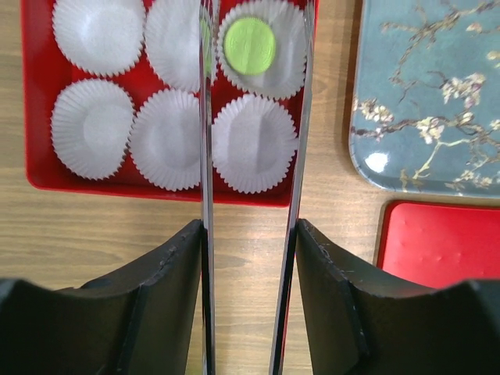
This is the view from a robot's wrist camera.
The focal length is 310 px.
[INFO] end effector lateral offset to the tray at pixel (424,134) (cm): right by 16.0
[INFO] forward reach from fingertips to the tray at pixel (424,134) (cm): 13.4
